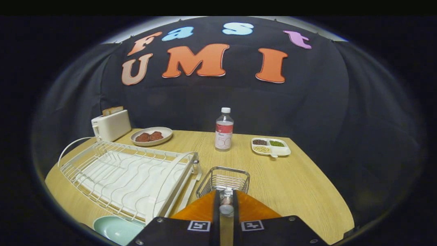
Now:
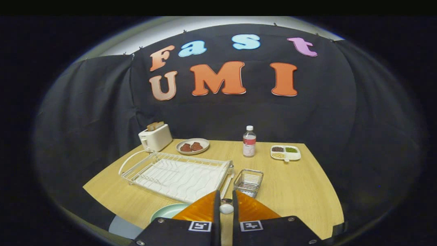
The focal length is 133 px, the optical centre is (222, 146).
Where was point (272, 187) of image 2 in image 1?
[259, 191]
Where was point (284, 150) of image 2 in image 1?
[268, 143]
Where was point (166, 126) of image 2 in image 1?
[124, 112]
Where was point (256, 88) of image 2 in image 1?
[238, 72]
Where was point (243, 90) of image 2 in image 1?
[222, 72]
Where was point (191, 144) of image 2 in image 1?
[150, 133]
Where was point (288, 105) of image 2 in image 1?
[273, 93]
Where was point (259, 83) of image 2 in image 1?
[243, 66]
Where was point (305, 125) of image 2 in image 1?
[291, 117]
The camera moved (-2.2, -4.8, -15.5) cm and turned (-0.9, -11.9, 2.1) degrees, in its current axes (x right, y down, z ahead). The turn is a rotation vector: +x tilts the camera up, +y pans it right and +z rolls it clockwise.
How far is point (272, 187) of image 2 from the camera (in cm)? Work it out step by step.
In image 1: (259, 191)
Lens distortion: too large to triangulate
Estimated depth ≈ 42.9 cm
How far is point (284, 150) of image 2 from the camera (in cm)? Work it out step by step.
In image 1: (268, 143)
Lens distortion: too large to triangulate
Estimated depth ≈ 63.2 cm
